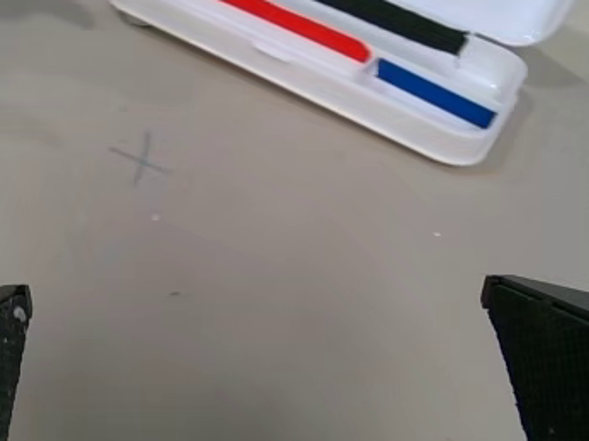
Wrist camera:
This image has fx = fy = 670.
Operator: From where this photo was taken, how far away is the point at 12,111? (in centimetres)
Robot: The camera is 27 cm from the point at 12,111.
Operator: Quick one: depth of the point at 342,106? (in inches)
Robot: Looks like 12 in.
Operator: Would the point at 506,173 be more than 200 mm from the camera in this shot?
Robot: Yes
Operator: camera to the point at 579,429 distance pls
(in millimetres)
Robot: Somewhere near 81 mm.
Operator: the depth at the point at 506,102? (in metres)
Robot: The point at 506,102 sits about 0.32 m away.
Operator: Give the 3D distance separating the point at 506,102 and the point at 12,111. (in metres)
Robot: 0.22 m
